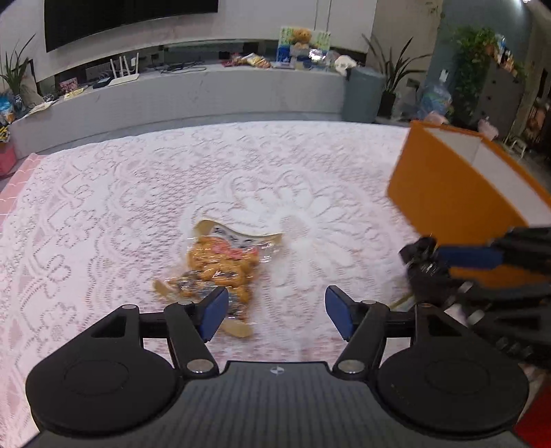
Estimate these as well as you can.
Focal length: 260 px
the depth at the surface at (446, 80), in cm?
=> 174
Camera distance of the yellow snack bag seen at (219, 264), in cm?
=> 21
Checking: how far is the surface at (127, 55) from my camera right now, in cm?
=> 120
